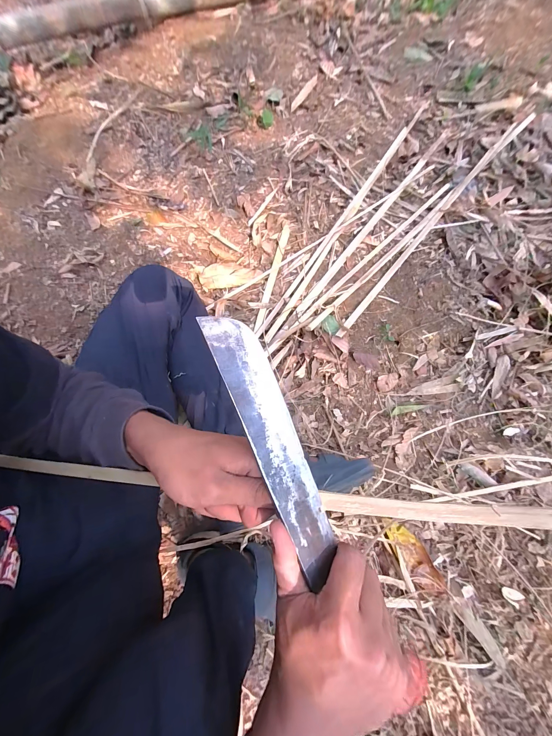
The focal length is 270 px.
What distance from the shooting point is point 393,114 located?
30.99 inches

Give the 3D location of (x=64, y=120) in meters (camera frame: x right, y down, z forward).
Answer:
(-0.610, -0.716, 0.789)

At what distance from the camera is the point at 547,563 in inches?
18.04

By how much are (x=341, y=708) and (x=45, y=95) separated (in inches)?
61.97

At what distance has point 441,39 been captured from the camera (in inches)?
34.07

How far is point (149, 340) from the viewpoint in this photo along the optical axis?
1.507ft

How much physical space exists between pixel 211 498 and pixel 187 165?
0.87 meters

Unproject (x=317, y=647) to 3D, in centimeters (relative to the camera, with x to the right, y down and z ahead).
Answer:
(2.6, 17.7, 17.2)

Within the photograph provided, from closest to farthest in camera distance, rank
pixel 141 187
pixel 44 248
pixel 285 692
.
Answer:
pixel 285 692, pixel 44 248, pixel 141 187

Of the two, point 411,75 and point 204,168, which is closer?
point 204,168

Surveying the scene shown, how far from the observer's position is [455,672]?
433mm

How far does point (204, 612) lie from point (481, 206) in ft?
3.11

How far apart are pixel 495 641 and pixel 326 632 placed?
19.96 inches

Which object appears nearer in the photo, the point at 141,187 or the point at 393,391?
the point at 393,391

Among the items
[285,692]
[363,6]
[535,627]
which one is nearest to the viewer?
[285,692]

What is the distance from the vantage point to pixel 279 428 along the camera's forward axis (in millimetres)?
206

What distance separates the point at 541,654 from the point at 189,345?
756 mm

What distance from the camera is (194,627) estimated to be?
25.1 cm

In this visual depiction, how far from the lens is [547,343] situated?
0.55 m

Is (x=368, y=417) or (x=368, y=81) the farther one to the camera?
(x=368, y=81)

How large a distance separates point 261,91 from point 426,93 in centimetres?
48.8

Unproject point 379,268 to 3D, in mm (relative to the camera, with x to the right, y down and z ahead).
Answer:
(236, -226, 623)

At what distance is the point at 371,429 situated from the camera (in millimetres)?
557
